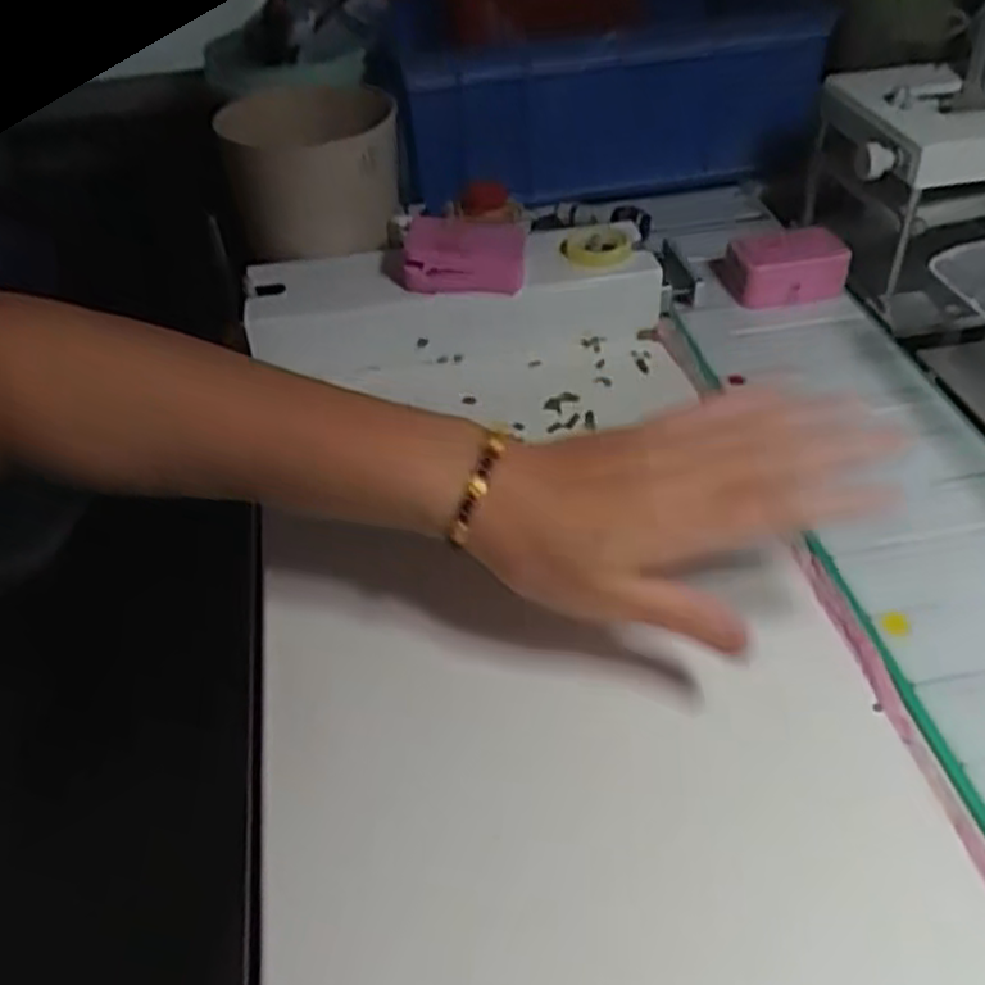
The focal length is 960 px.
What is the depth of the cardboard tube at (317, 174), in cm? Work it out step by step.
Endpoints: (220, 156), (398, 156)
Physical size ~ 11.9 cm
Size in the image = 398 - 220 = 178 px
Depth = focal length * physical size / size in the image = 960 * 11.9 / 178 = 64.2 cm
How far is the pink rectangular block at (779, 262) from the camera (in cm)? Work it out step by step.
Endpoints: (723, 276), (851, 256)
Physical size ~ 8.5 cm
Size in the image = sqrt((851 - 723)**2 + (276 - 256)**2) = 130 px
Depth = focal length * physical size / size in the image = 960 * 8.5 / 130 = 62.8 cm
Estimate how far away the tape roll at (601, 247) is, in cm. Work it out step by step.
Endpoints: (560, 252), (632, 240)
Physical size ~ 4.6 cm
Size in the image = sqrt((632 - 560)**2 + (252 - 240)**2) = 73 px
Depth = focal length * physical size / size in the image = 960 * 4.6 / 73 = 60.5 cm
